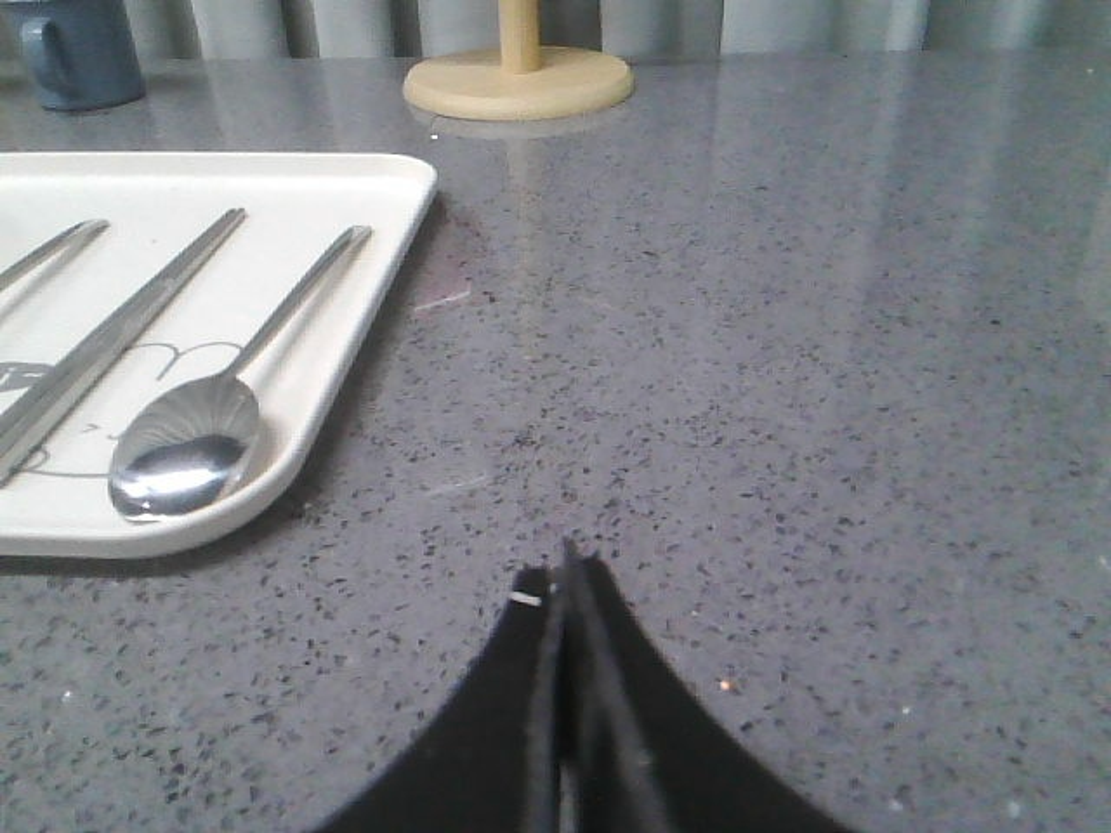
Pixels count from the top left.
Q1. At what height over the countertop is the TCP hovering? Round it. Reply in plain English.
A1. The tool tip's height over the countertop is 0.05 m.

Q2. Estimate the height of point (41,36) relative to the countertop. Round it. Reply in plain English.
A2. Measured up from the countertop, point (41,36) is at 0.05 m.

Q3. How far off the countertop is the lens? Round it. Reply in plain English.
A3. The camera is 0.14 m above the countertop.

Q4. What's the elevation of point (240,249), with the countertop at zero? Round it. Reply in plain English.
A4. Relative to the countertop, the height of point (240,249) is 0.00 m.

